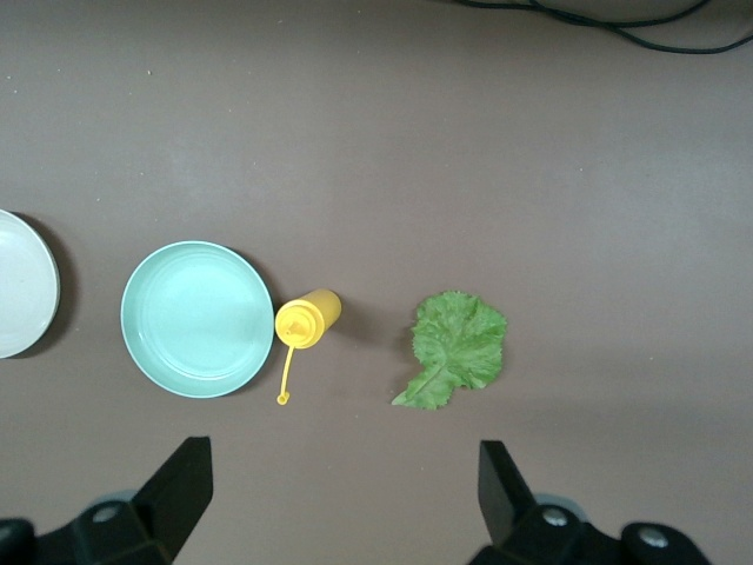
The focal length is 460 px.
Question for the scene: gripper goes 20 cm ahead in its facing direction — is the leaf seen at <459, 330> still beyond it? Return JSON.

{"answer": true}

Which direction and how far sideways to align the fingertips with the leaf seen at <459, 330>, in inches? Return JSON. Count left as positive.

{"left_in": -4.4}

